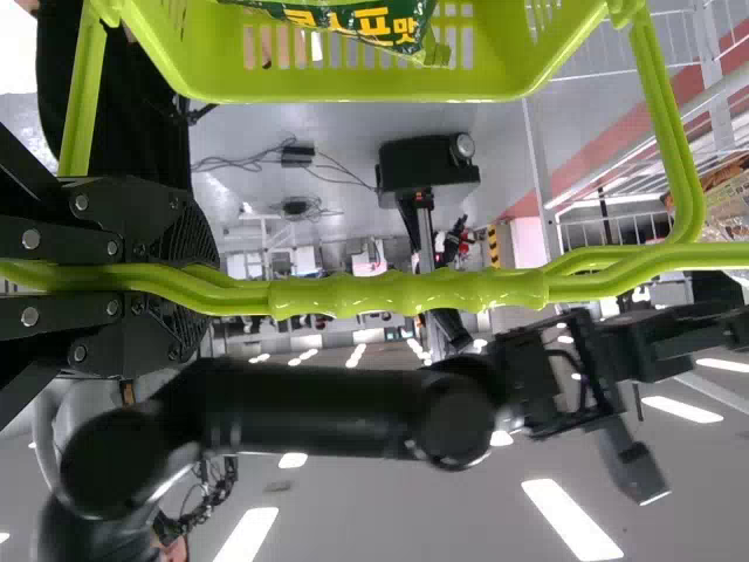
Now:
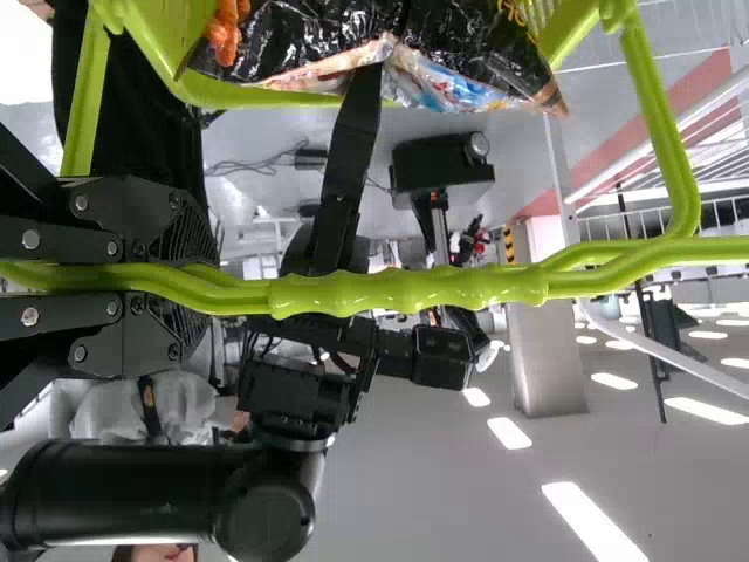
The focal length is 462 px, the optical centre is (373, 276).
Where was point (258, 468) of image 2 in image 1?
moved
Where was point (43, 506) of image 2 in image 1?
moved
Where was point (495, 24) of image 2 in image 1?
moved
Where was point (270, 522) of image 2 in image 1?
moved
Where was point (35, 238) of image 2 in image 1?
on the gripper
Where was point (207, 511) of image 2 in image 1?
moved
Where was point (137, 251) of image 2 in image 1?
on the gripper
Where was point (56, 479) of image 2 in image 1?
moved
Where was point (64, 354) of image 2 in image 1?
on the gripper
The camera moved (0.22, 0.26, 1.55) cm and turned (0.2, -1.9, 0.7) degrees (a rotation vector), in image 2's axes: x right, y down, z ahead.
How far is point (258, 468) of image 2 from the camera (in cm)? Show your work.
Same point in image 1: it moved, so can't triangulate
Depth by eye ~ 34.7 cm
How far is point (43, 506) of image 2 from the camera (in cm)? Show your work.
Same point in image 1: it moved, so can't triangulate
Depth by eye ~ 30.8 cm
